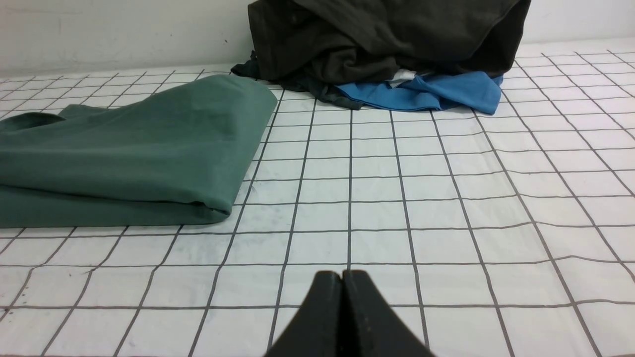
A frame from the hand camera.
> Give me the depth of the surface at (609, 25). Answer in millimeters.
696
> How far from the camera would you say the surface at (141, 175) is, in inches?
15
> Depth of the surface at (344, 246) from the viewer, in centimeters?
36
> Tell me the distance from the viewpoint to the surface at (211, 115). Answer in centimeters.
47
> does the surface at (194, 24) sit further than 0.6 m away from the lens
Yes
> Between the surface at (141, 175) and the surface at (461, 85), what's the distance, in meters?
0.39
